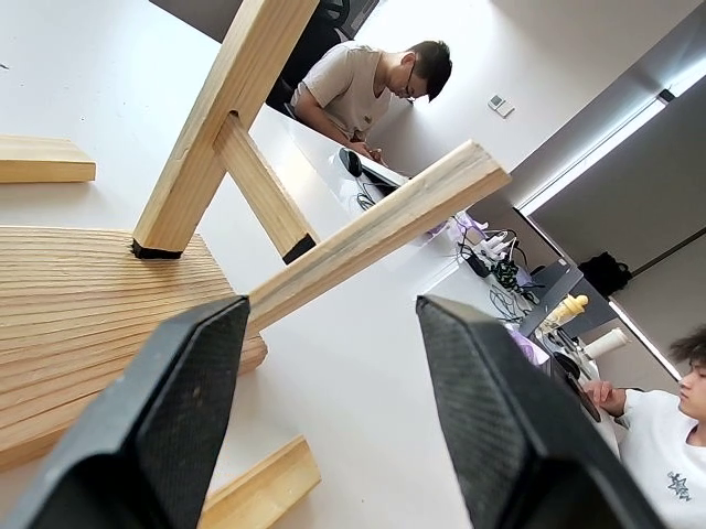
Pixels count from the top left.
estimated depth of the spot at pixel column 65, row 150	27.5 centimetres.
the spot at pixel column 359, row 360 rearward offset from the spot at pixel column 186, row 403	31.7 centimetres.
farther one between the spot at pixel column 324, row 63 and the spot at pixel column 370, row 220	The spot at pixel column 324, row 63.
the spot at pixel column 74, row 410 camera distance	16.6 centimetres.
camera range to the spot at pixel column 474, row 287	96.6 centimetres.
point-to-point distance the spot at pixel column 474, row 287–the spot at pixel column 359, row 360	69.1 centimetres.
